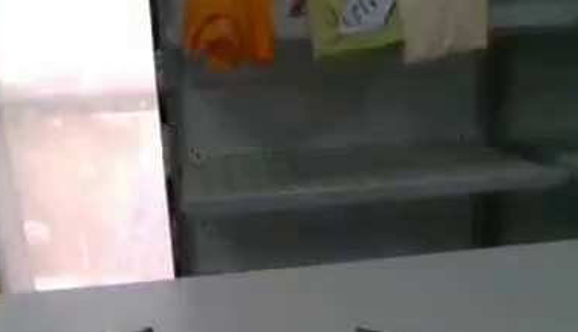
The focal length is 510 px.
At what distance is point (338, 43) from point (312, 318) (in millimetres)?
727

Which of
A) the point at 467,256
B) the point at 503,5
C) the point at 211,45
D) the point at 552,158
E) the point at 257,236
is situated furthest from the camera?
the point at 257,236

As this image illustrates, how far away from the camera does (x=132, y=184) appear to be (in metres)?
1.63

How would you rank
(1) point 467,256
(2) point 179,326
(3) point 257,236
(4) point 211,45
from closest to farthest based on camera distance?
(2) point 179,326 → (1) point 467,256 → (4) point 211,45 → (3) point 257,236

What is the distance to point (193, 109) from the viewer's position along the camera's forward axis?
1.43 meters

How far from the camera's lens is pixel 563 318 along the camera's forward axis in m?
0.48

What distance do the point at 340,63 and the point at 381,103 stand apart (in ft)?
0.56

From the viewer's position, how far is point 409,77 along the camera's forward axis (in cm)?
153.7

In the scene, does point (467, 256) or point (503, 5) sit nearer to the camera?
point (467, 256)

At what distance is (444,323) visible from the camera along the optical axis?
0.47 metres

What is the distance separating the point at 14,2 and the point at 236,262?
1.04 m

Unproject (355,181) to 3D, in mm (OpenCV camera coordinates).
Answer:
(151, 38, 1206)

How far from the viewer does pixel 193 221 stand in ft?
4.81

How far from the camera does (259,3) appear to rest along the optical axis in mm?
1053

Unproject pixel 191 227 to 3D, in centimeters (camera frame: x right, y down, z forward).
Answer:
(-29.0, 18.2, 146.9)

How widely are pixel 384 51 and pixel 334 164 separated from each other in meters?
0.35

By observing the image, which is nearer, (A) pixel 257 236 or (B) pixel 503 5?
(B) pixel 503 5

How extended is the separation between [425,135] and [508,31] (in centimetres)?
42.9

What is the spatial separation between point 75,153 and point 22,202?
0.846 feet

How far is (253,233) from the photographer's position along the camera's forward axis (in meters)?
1.51

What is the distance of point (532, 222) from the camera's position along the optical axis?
142.6 centimetres

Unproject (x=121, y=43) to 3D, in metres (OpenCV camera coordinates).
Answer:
(-0.520, -0.378, 1.547)

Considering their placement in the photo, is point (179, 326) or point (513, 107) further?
point (513, 107)
